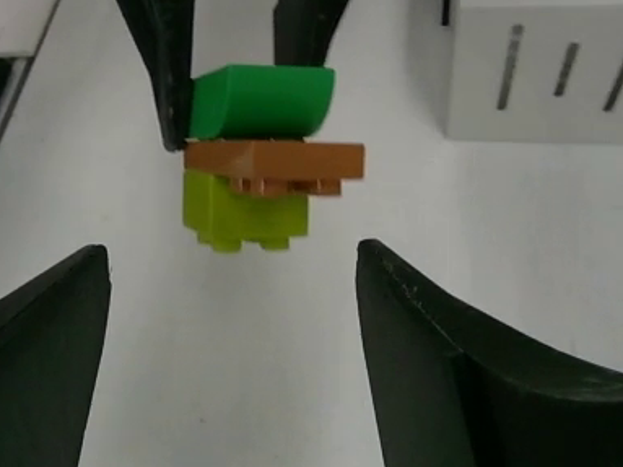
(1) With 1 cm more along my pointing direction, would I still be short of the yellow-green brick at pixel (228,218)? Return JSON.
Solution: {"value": true}
